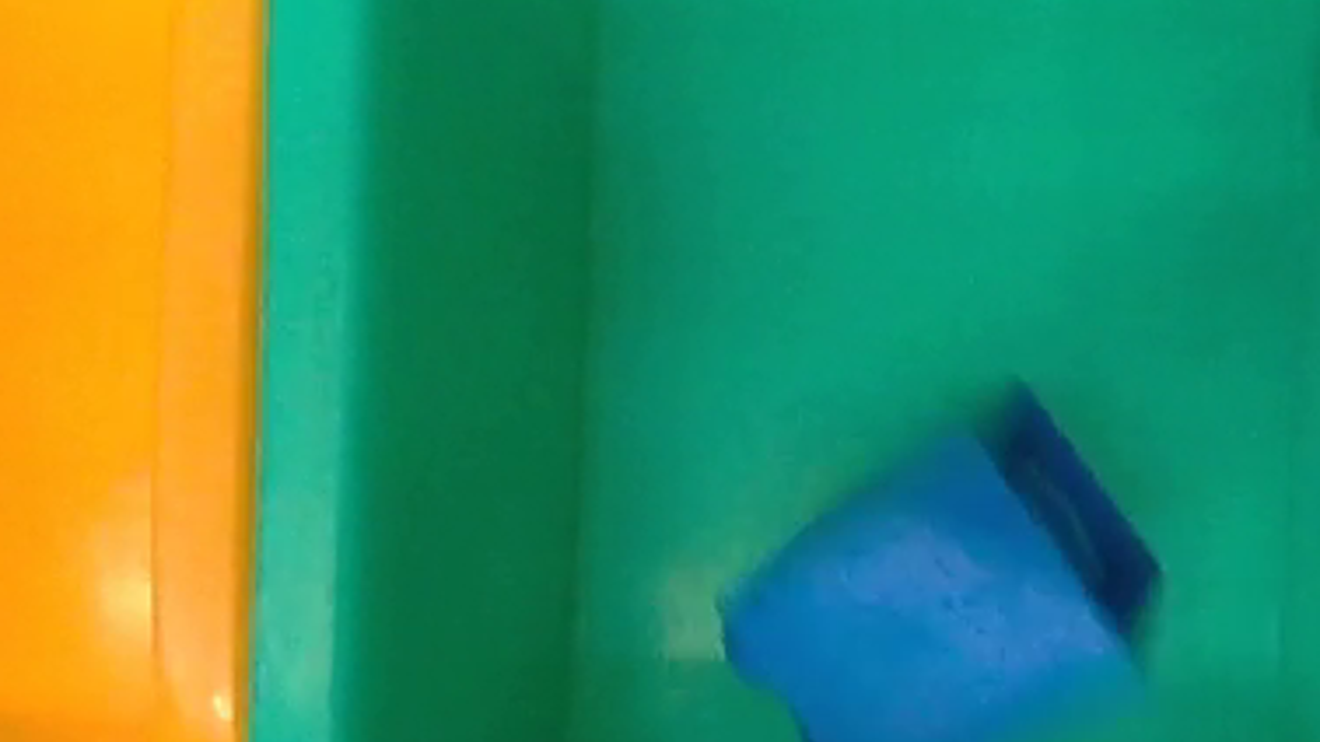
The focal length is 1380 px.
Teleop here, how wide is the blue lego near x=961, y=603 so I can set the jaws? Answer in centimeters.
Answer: 3.3 cm
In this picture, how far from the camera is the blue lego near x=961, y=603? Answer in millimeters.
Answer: 156 mm
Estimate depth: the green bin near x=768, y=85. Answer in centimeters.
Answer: 19.5 cm
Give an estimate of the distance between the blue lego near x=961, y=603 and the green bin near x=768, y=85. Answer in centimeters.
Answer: 8.5 cm
